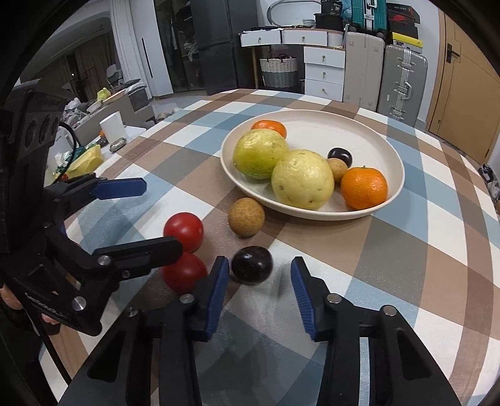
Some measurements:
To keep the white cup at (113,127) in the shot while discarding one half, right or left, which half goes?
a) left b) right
b) right
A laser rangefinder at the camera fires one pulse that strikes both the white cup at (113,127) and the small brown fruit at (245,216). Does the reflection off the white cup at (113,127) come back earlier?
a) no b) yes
a) no
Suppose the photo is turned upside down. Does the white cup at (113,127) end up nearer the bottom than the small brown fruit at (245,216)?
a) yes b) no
a) yes
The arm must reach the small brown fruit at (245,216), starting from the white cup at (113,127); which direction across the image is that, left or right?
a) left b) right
b) right
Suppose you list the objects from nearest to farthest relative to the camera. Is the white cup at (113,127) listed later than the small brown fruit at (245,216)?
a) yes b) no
a) yes
